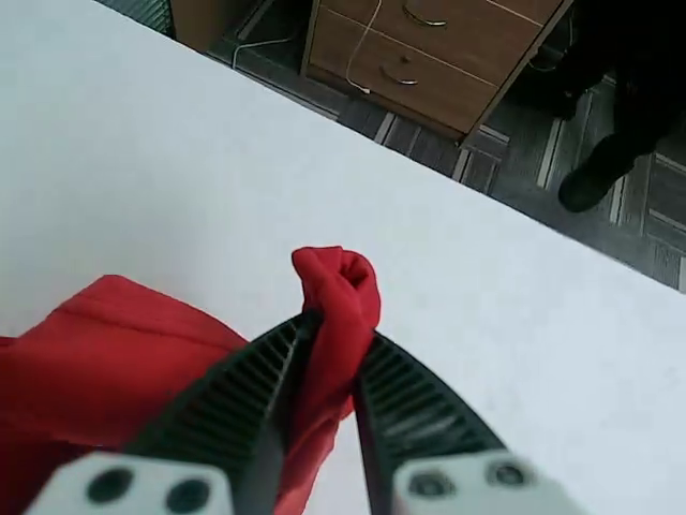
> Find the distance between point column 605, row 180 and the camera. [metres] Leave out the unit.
1.354
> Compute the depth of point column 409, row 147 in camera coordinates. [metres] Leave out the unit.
1.363
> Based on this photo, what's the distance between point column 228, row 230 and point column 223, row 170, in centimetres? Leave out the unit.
5.4
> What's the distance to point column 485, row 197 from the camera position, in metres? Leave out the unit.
0.430
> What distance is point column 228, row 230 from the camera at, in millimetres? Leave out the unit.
367
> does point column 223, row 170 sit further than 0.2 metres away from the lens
yes
